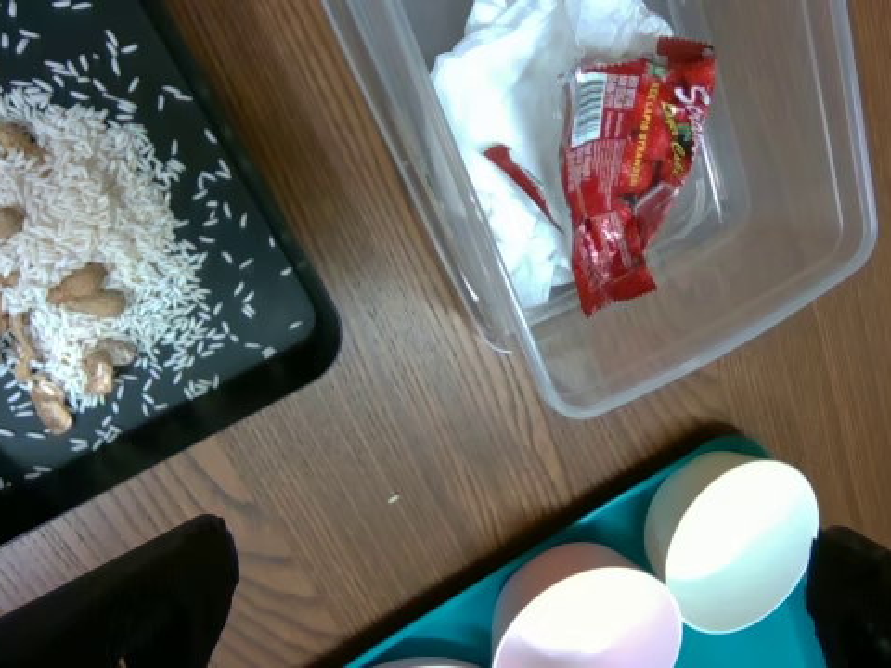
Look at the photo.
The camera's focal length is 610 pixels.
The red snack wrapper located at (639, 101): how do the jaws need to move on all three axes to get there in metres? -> right by 0.052 m / up by 0.048 m / forward by 0.219 m
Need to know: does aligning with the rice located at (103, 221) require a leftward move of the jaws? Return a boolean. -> true
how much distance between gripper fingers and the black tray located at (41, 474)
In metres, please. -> roughly 0.287 m
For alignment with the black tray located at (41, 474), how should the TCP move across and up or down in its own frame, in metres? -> left by 0.222 m / down by 0.106 m
